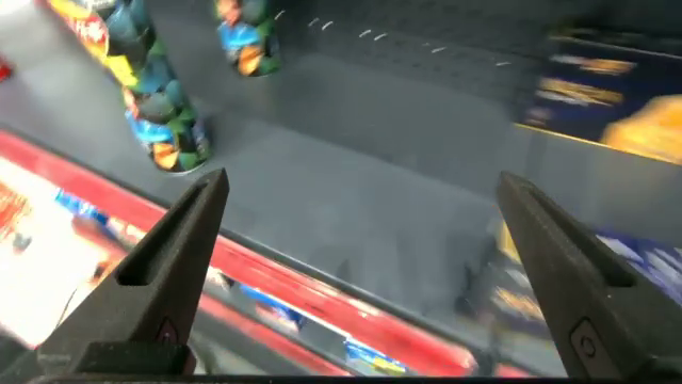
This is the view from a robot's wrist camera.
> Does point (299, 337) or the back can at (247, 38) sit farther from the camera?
Point (299, 337)
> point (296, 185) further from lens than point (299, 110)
No
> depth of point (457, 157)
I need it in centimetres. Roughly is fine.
About 36 centimetres
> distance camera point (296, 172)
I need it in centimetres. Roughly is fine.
About 36 centimetres
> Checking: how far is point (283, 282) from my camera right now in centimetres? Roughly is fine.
About 31 centimetres
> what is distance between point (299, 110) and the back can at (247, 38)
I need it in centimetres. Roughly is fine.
About 11 centimetres
